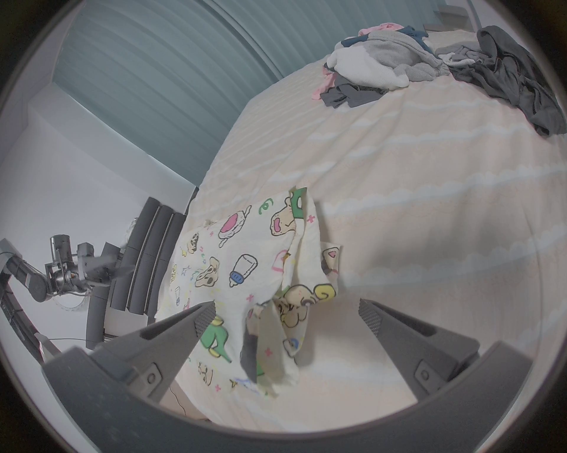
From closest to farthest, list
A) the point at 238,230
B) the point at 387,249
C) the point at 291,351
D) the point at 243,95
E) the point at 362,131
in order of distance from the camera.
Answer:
the point at 291,351
the point at 387,249
the point at 238,230
the point at 362,131
the point at 243,95

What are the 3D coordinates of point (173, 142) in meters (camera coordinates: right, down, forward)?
(-1.206, -0.926, 1.324)

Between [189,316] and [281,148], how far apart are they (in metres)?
0.315

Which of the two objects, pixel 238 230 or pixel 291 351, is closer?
pixel 291 351

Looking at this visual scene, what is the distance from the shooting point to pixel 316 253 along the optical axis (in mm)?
122

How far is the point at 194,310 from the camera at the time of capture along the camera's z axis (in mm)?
71

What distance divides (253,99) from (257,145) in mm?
876

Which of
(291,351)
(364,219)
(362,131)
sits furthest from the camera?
(362,131)

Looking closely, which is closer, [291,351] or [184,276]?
[291,351]

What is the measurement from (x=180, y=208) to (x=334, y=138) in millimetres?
1987

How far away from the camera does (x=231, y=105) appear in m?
1.096

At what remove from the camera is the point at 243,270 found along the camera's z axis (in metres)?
0.149

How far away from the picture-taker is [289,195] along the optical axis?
147 millimetres

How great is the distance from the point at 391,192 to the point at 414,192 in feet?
0.078

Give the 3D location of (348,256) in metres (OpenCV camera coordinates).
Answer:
(0.061, 0.028, 0.134)

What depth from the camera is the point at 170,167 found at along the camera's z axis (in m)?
1.592

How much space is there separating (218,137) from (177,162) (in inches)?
25.78

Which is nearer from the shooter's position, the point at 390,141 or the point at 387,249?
the point at 387,249

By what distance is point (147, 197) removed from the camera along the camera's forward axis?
52.41 inches

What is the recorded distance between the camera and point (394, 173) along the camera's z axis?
139mm

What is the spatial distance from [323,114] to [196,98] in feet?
4.674

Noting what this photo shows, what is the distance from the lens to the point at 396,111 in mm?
167

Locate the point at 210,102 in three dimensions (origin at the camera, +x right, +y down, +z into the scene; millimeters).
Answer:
(-650, -1102, 1045)
